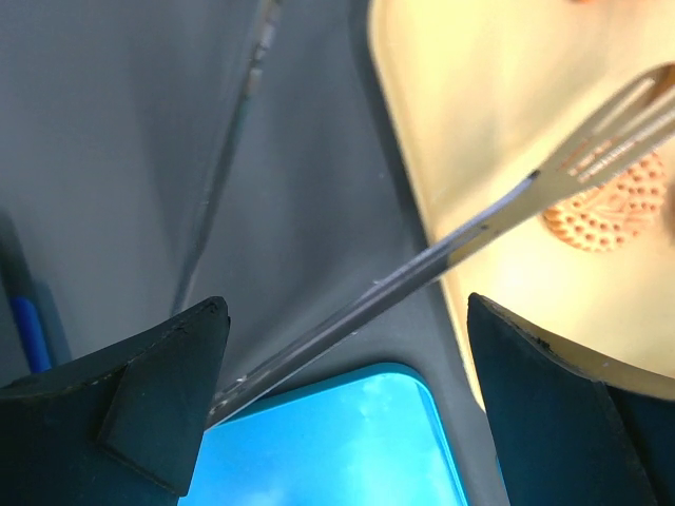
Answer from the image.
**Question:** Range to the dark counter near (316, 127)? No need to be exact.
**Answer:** 17 centimeters

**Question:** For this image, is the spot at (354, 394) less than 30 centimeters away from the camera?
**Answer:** Yes

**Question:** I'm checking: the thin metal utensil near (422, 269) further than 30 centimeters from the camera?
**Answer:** No

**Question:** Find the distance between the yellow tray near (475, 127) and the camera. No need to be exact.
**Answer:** 17 centimeters

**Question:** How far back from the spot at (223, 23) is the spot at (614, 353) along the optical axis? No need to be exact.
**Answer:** 4 centimeters

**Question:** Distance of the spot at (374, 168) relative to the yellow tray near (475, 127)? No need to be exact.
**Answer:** 4 centimeters

